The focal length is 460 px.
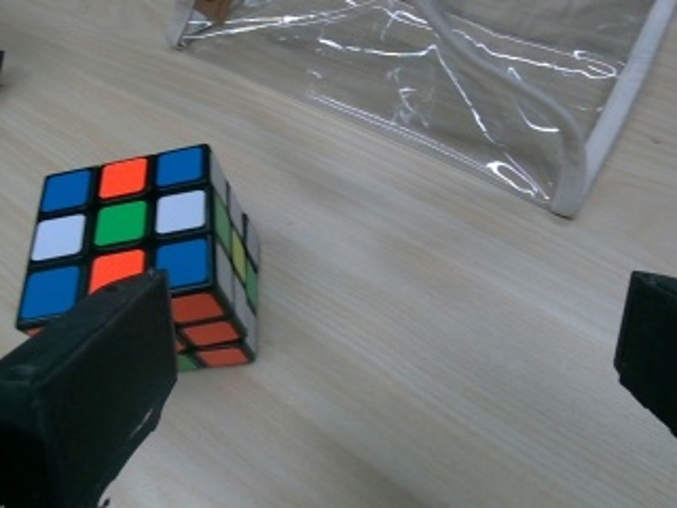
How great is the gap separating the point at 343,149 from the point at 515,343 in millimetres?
120

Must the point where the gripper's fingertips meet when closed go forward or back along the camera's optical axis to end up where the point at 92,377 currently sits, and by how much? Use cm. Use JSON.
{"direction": "back", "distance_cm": 5.0}

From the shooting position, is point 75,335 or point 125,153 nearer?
point 75,335

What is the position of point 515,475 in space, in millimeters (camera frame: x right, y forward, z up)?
(57, 145, -71)

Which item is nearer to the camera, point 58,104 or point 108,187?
point 108,187

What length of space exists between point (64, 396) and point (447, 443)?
0.413 ft

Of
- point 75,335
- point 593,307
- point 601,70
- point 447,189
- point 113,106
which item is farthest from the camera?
point 113,106

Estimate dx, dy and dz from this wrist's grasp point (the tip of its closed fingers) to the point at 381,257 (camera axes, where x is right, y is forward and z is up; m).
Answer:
(0.006, 0.079, 0.005)

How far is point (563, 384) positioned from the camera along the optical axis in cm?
15.7

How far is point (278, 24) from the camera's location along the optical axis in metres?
0.282

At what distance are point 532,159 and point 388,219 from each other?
0.244 ft

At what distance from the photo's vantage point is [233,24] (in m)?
0.287

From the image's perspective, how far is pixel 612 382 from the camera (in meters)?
0.156

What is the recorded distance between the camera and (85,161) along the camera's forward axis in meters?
0.239

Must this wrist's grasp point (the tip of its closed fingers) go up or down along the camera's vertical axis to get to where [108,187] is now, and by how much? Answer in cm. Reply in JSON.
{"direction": "up", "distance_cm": 2.8}

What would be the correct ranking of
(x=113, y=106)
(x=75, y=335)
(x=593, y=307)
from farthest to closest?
(x=113, y=106), (x=593, y=307), (x=75, y=335)

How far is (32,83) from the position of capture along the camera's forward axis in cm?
27.8

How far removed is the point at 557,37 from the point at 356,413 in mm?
234

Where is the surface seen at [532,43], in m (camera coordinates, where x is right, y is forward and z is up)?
(0.109, 0.254, 0.119)

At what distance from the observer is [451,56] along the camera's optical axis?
0.255 m

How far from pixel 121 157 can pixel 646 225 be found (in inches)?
9.74

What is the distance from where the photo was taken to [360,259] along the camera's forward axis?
0.630ft

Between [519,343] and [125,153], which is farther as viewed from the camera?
[125,153]

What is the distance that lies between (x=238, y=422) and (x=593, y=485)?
0.387 feet

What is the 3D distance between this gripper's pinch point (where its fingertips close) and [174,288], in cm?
6.0

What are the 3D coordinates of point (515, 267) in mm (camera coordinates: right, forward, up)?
(71, 183, -6)

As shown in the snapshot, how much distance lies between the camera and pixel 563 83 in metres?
0.235
